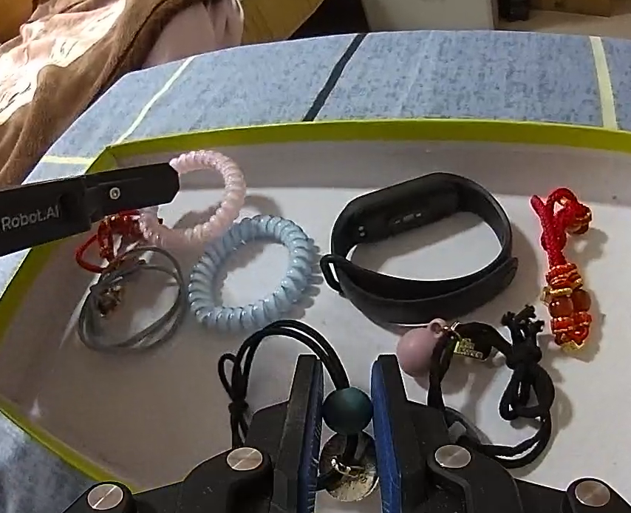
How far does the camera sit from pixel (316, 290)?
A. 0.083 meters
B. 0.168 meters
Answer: B
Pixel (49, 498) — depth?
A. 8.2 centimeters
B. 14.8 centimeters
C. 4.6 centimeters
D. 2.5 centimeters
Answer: B
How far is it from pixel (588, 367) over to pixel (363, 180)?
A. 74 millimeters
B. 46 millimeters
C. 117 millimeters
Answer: C
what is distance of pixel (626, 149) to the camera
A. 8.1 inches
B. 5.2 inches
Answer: B
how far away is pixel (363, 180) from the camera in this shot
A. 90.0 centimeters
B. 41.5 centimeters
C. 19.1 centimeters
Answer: C
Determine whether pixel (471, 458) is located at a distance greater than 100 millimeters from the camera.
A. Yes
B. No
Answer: B
